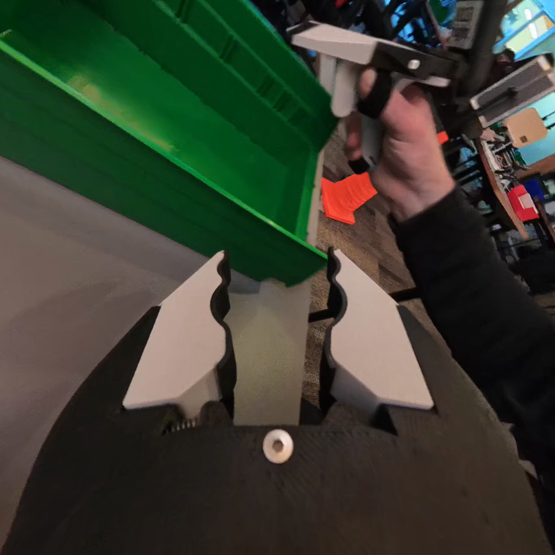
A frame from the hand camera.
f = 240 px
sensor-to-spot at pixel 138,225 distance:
8.2 in
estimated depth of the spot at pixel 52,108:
4.6 in
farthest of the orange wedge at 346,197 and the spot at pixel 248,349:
The orange wedge at 346,197
